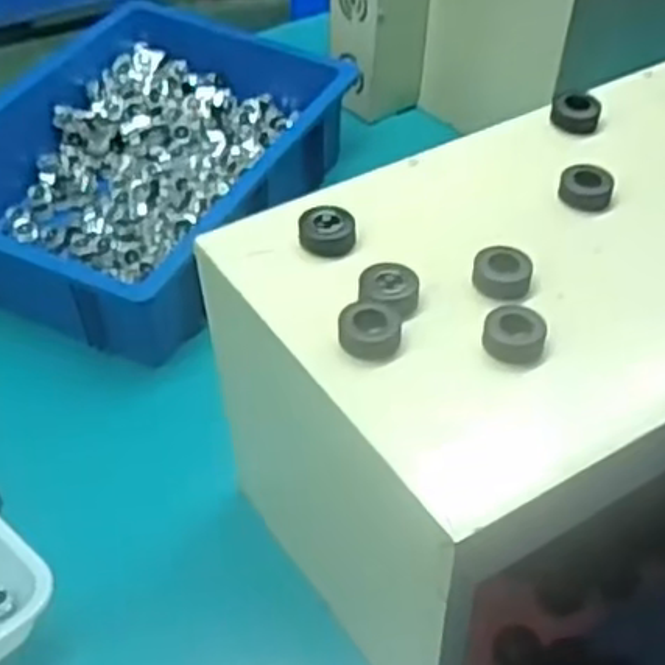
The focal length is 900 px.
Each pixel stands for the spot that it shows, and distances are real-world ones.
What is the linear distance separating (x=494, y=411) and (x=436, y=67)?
2.886 feet

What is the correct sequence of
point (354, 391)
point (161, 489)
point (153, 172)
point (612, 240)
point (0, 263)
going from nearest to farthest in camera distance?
point (354, 391) < point (612, 240) < point (161, 489) < point (0, 263) < point (153, 172)

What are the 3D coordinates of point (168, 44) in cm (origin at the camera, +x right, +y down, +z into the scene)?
(-20.8, -36.4, 129.5)

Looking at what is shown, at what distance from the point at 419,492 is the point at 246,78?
903 mm

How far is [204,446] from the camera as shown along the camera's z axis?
2.780 feet

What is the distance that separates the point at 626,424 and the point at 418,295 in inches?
6.23

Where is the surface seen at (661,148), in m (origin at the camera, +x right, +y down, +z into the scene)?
(0.263, -0.142, 0.731)

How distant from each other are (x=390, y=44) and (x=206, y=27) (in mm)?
240

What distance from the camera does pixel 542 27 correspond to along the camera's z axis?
1153mm

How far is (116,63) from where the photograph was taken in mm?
1261

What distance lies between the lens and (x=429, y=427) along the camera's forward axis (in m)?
0.519

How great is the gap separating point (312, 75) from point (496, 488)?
33.84 inches

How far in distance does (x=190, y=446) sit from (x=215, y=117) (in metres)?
0.547

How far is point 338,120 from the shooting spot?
120.7 centimetres

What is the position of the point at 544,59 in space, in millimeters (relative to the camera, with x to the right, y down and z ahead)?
(263, -323, 1157)

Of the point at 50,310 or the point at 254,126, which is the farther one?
the point at 254,126

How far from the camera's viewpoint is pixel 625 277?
613 millimetres

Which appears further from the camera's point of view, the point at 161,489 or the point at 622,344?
the point at 161,489

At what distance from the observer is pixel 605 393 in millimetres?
533

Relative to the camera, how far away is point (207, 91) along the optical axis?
1.269m

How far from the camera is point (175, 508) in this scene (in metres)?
0.813

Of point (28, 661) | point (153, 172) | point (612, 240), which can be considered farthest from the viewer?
point (153, 172)

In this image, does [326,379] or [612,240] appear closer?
[326,379]
